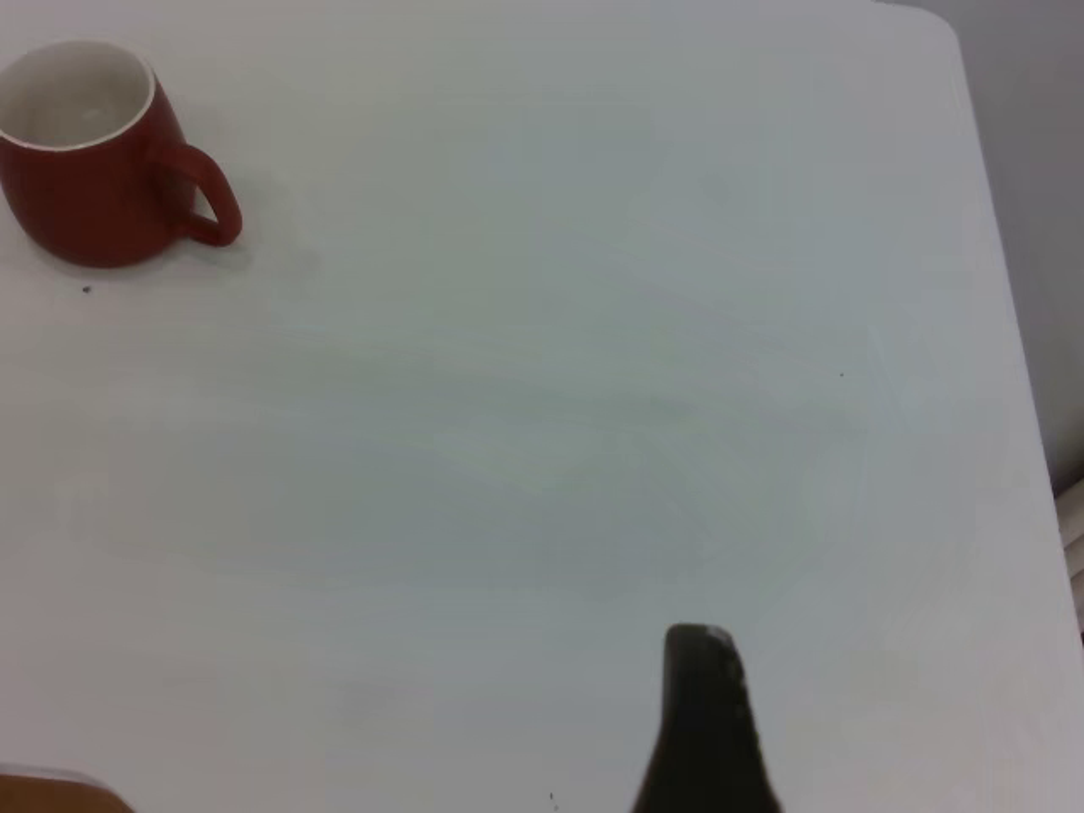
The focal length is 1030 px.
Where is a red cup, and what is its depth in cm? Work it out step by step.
Location: (99, 170)
Endpoints: (90, 42), (133, 262)
Size in the image = sqrt((133 - 90)**2 + (262 - 42)**2) = 224 px
True size ~ 10.6 cm
Depth = focal length * true size / size in the image = 1030 * 10.6 / 224 = 48.7 cm
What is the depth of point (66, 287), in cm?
53.7
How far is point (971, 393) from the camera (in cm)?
54.6
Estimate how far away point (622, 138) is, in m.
0.620
